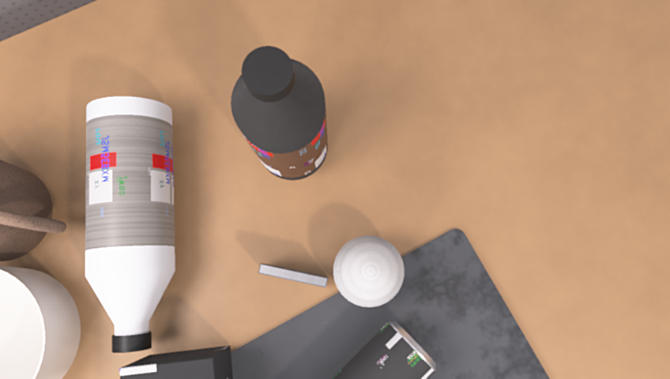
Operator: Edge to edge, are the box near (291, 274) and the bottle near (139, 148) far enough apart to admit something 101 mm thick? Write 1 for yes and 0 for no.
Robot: 0
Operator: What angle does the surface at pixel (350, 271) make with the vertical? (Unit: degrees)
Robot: 57°
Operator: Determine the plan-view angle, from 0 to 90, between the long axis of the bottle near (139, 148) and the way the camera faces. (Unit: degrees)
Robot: 4°
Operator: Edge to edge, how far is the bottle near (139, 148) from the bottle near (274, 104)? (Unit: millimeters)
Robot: 70 mm
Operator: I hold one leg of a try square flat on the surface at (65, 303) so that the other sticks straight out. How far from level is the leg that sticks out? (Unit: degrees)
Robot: 3°
